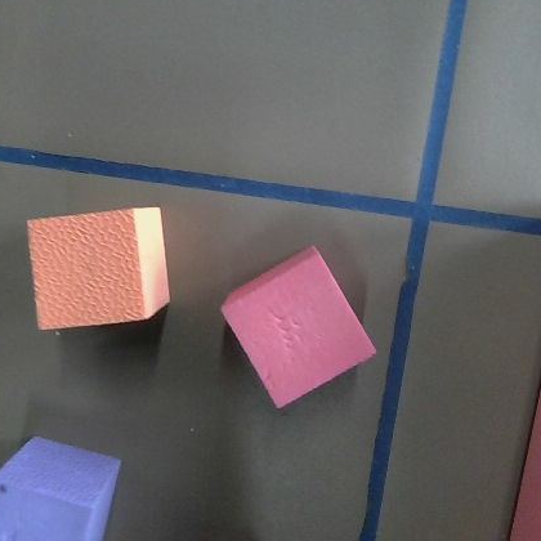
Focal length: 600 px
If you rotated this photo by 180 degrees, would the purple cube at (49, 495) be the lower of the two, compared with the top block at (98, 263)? no
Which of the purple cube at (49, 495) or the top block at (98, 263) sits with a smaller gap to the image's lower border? the purple cube
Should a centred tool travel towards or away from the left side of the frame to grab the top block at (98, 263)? towards
